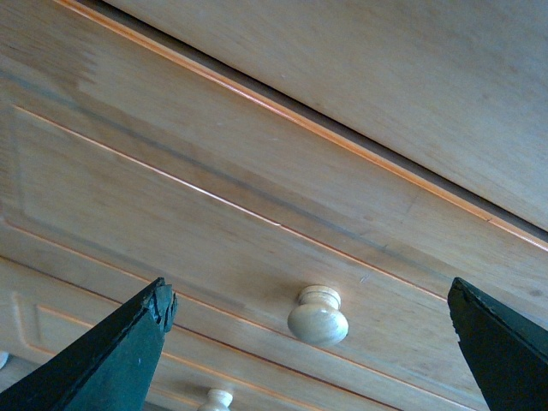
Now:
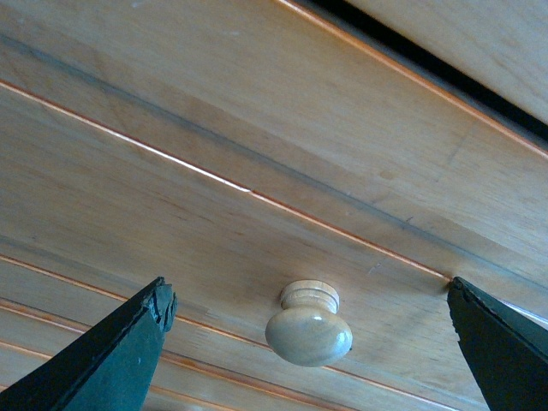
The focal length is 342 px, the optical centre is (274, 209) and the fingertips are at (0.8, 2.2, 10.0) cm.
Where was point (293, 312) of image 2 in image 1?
[306, 307]
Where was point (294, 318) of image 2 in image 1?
[307, 311]
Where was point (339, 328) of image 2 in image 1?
[338, 318]
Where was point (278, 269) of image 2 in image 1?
[297, 277]
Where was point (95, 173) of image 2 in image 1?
[179, 211]
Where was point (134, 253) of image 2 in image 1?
[197, 262]
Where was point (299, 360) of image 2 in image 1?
[310, 341]
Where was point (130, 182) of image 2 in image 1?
[201, 217]
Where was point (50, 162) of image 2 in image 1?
[151, 203]
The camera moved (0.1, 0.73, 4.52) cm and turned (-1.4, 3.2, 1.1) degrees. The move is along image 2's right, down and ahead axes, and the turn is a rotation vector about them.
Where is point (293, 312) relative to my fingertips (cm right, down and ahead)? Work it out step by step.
Match in image 1: (306, 307)
Lens distortion: small
Corrected for the turn = (306, 307) rotated by (1.4, -3.2, -1.1) degrees = (288, 297)
Parallax in y = 297 - 312 = -15 px
Pixels from centre = 297 - 209 = 88 px
Depth = (focal length × move down - pixels from centre × move ahead) / parallax = (342 × 0.73 - 88 × 4.52) / (-15) = (249.66 - 397.76) / (-15) = -148.1 / (-15) = 9.9 cm
Right of the camera = (x - centre x) × depth / focal length = (293 - 274) × 9.9 / 342 = 0.5 cm
Down from the camera = (y - centre y) × depth / focal length = (312 - 209) × 9.9 / 342 = 3.0 cm
Offset = (right, down, depth) - fingertips = (0.5, 3.0, 9.9) - (0.8, 2.2, 10.0) = (-0.3, 0.8, -0.1) cm
Between the fingers? yes
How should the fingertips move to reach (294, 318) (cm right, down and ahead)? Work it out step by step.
Match in image 1: (307, 311)
Lens distortion: small
Corrected for the turn = (307, 311) rotated by (1.4, -3.2, -1.1) degrees = (289, 301)
Parallax in y = 301 - 318 = -17 px
Pixels from centre = 301 - 209 = 92 px
Depth = (focal length × move down - pixels from centre × move ahead) / parallax = (342 × 0.73 - 92 × 4.52) / (-17) = (249.66 - 415.84) / (-17) = -166.18 / (-17) = 9.8 cm
Right of the camera = (x - centre x) × depth / focal length = (294 - 274) × 9.8 / 342 = 0.6 cm
Down from the camera = (y - centre y) × depth / focal length = (318 - 209) × 9.8 / 342 = 3.1 cm
Offset = (right, down, depth) - fingertips = (0.6, 3.1, 9.8) - (0.8, 2.2, 10.0) = (-0.2, 0.9, -0.2) cm
Between the fingers? yes
